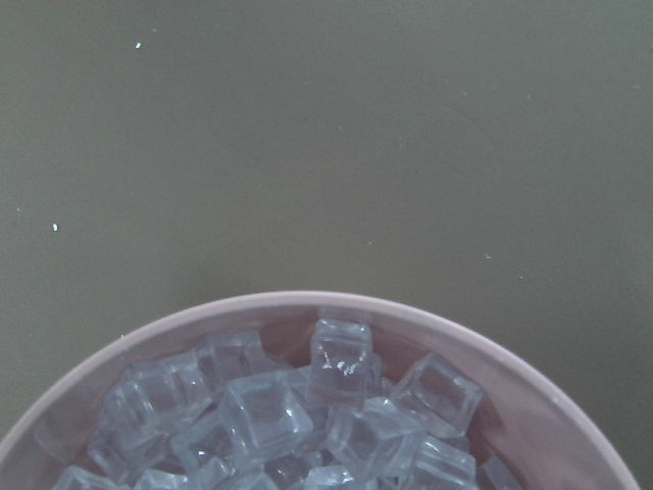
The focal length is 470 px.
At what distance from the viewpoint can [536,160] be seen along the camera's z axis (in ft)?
0.724

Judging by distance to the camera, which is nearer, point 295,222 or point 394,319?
point 394,319

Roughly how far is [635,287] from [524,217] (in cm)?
6.0

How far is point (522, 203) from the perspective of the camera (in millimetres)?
221

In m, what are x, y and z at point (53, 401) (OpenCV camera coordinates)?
(-0.073, 0.041, 0.127)

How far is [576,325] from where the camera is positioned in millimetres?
219

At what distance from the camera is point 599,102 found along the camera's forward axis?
8.69 inches

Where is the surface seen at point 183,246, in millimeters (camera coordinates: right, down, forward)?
(-67, -1, 223)

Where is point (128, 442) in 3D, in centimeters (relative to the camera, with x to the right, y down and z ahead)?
(-5.5, 5.4, 13.1)

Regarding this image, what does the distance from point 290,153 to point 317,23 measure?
6.3 centimetres

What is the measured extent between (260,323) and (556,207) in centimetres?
15.8

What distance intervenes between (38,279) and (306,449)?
0.175m

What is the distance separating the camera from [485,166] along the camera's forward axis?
221 millimetres

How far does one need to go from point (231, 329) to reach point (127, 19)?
6.85 inches

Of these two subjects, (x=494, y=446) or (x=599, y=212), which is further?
(x=599, y=212)

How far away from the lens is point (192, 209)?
22.3 centimetres

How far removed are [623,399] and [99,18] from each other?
0.304 meters

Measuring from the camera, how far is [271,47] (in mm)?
224

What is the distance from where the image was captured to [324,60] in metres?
0.223

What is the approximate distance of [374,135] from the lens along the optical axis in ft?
0.729

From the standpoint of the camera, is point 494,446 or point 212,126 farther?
point 212,126
